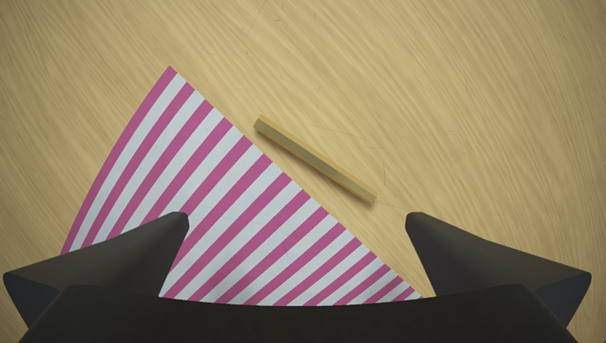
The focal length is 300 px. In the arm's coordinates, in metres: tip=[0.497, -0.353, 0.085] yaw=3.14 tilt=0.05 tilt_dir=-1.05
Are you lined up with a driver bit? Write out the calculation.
Driver bit: at (314, 158)
Going straight down, the gripper lands at: (299, 179)
Error right in the image ≈ 0.007 m
Error up in the image ≈ 0.013 m
Image right, in the arm's axes = (cos(yaw), sin(yaw)) = (cos(3.14), sin(3.14)) = (-1.000, 0.002)
Image up, in the arm's axes = (-sin(yaw), cos(yaw)) = (-0.002, -1.000)
Move = error right × image right + error up × image up = 0.007 × (-1.000, 0.002) + 0.013 × (-0.002, -1.000) = (-0.007, -0.013) m
Target = tip + move = (0.497, -0.353) + (-0.007, -0.013) = (0.490, -0.366) m
Length of the move = √((-0.007)² + (-0.013)²) = 0.015 m
Lined up (within 0.02 m)? 0.015 < 0.02, so yes
